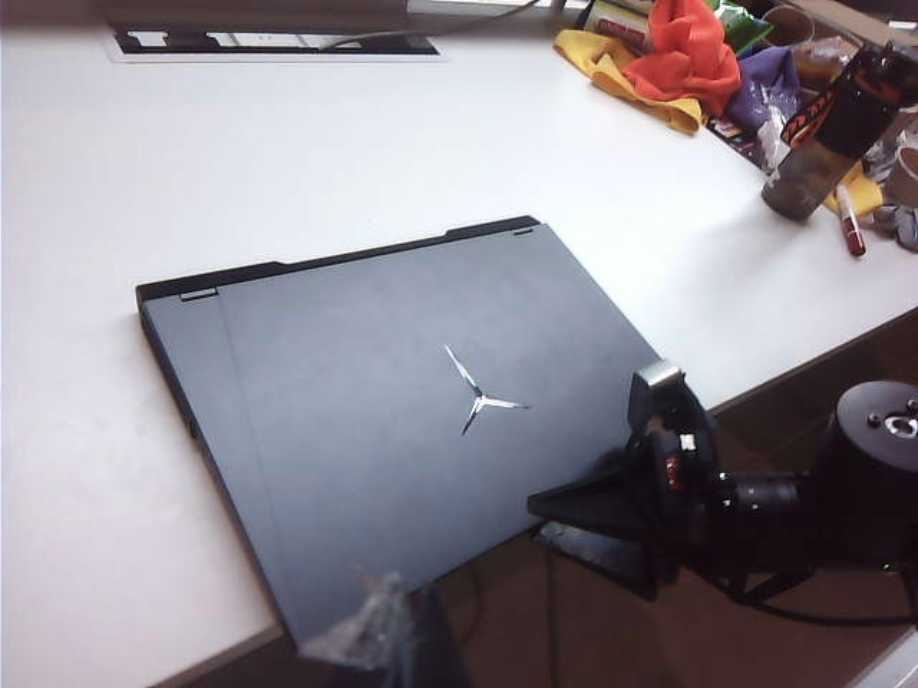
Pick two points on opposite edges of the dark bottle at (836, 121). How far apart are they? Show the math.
Actual size ≈ 8.3 cm
Edge pixels: (815, 101), (866, 149)
Apparent size = √((866 − 815)² + (149 − 101)²) = 70 px
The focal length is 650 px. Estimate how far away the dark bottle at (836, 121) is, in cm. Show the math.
Distance = focal length × actual size / apparent size = 650 × 8.3 / 70 = 77.1 cm
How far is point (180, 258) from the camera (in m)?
0.490
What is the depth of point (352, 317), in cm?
48.0
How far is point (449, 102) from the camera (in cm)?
77.2
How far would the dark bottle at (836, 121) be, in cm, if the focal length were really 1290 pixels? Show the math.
Distance = focal length × actual size / apparent size = 1290 × 8.3 / 70 = 153.0 cm
